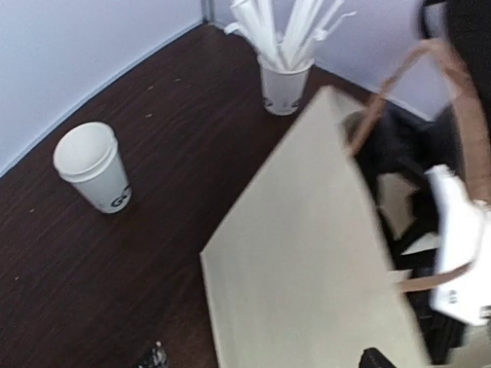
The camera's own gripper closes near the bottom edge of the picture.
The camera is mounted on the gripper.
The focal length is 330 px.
1. The white cup at column 88, row 160, left of the hand or right of it?
a. right
b. left
b
2. how far do the fingers have to go forward to get to the white cup at column 88, row 160
a. 699 millimetres
b. 331 millimetres
b
